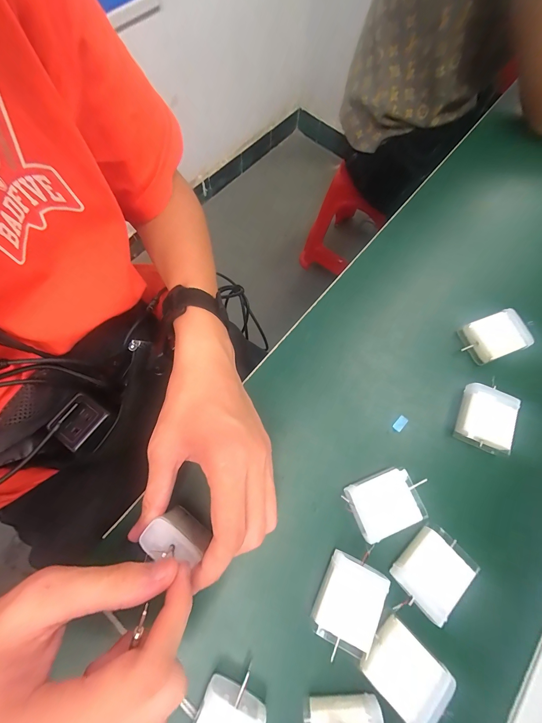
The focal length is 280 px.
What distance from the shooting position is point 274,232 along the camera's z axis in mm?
1273

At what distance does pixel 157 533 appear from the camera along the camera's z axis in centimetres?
18.3

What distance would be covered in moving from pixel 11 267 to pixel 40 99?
11.7 centimetres

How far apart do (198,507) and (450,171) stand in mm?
479

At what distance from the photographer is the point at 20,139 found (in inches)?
7.67

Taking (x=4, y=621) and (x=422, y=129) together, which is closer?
(x=4, y=621)

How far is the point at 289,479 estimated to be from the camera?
238mm

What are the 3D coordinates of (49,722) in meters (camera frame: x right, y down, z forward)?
(-0.084, 0.137, 0.107)

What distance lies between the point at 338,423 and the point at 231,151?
136.2 centimetres

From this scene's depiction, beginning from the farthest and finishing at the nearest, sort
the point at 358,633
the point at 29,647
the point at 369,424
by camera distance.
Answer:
1. the point at 369,424
2. the point at 358,633
3. the point at 29,647

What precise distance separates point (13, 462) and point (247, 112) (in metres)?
1.30

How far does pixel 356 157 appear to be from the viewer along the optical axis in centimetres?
68.2

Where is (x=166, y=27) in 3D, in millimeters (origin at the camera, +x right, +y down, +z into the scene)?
(-323, -1036, 874)

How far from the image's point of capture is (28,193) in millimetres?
216

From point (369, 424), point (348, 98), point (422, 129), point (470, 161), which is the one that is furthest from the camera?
point (348, 98)

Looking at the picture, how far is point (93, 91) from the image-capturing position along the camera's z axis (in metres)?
0.22

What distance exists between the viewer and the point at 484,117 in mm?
380

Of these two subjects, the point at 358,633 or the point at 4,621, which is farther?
the point at 358,633

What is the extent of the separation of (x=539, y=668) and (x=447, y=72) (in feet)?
2.54

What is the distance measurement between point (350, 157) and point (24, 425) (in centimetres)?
83.6

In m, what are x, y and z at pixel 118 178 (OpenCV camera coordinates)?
(-0.145, -0.174, 0.269)

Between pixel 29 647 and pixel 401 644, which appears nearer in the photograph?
pixel 29 647

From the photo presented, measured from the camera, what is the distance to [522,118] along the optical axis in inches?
14.08
